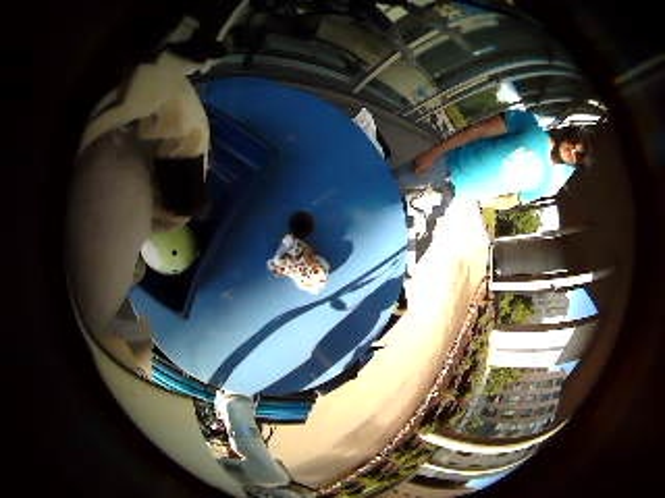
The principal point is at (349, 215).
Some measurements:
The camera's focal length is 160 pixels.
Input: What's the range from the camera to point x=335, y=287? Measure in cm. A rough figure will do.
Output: 47
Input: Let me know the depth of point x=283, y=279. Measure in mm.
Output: 378
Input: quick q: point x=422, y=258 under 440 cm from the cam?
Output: yes
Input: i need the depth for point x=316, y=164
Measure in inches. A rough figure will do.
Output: 19
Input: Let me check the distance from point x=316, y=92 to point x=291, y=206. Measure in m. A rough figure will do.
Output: 1.50
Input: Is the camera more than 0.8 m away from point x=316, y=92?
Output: yes
